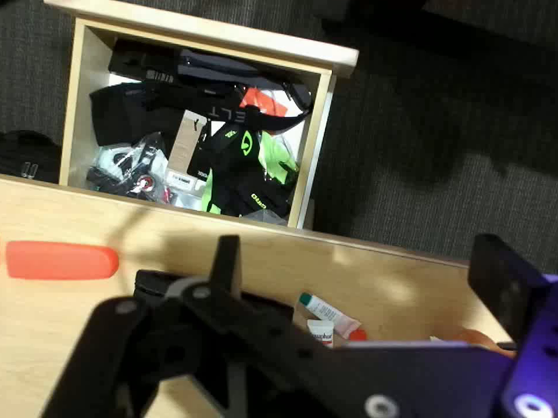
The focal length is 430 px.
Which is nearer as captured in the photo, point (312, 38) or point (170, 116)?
point (170, 116)

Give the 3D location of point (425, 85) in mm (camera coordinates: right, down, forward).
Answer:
(396, -335, 1158)

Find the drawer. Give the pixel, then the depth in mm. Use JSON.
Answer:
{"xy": [212, 29], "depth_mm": 505}

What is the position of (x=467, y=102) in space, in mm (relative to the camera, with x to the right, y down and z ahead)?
(512, -290, 1159)

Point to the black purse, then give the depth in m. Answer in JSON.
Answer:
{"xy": [154, 283], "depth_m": 0.438}

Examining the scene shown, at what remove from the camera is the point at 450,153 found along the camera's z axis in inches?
46.84

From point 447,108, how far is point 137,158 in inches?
34.47

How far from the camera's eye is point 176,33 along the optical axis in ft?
1.716

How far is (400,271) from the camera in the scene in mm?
435

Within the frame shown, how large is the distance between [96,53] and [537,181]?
1.148 metres

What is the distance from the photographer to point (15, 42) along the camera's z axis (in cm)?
122.7

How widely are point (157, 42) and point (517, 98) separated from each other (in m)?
0.986

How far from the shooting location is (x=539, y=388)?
7.3 cm

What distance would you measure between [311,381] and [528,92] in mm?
1301

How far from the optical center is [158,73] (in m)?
0.613

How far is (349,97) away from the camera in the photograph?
3.883ft

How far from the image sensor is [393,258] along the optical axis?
43.3 centimetres

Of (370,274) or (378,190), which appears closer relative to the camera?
(370,274)
